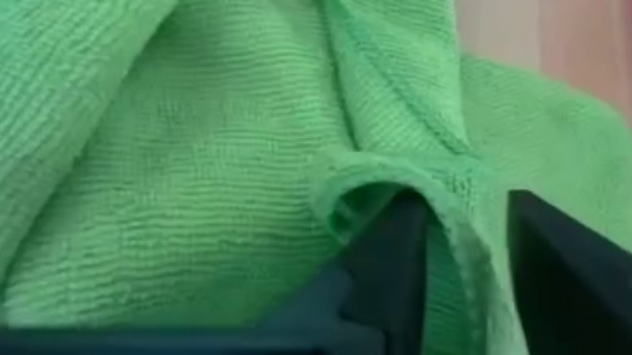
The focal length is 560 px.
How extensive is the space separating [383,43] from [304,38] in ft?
0.079

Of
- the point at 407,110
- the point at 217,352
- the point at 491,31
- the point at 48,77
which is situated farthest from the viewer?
the point at 491,31

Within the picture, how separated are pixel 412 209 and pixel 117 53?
67mm

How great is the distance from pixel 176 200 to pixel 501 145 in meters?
0.113

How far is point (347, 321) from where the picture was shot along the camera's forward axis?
6.2 centimetres

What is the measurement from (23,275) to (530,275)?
93mm

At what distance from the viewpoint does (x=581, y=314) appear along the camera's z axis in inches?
2.62

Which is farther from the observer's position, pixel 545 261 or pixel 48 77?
pixel 48 77

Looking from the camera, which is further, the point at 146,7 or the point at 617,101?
the point at 617,101

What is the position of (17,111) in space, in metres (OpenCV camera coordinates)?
(-0.053, -0.012, 0.108)

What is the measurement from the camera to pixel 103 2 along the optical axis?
11.5 cm

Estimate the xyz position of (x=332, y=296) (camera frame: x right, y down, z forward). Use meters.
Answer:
(0.002, 0.014, 0.068)

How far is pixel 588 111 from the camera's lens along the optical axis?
7.85 inches

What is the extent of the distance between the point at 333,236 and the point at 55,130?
6.0 centimetres

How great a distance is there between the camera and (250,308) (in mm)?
130

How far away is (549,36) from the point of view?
22.1 centimetres

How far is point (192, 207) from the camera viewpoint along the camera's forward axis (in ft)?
0.413

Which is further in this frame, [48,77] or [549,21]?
[549,21]

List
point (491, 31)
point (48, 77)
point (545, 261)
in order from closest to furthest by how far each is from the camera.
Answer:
point (545, 261), point (48, 77), point (491, 31)

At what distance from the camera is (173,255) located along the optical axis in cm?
12.2

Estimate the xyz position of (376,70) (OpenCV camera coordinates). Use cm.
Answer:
(1.7, -2.9, 14.9)

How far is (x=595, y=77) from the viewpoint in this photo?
227 millimetres

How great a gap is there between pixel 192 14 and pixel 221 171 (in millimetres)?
45
